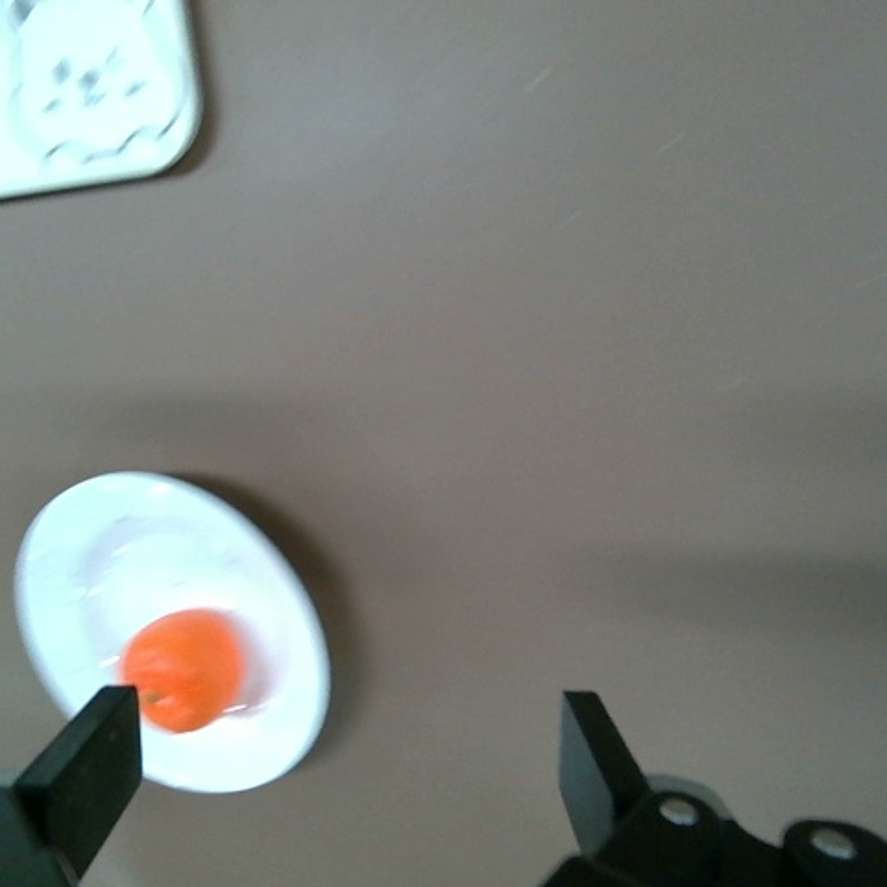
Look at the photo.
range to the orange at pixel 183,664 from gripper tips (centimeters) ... 30
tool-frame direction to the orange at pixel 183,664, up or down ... down
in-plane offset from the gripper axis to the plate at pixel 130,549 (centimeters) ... 17 to the left and 4 down
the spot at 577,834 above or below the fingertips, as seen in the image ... below
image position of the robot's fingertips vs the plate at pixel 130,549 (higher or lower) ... lower
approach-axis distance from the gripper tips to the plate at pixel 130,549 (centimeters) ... 30
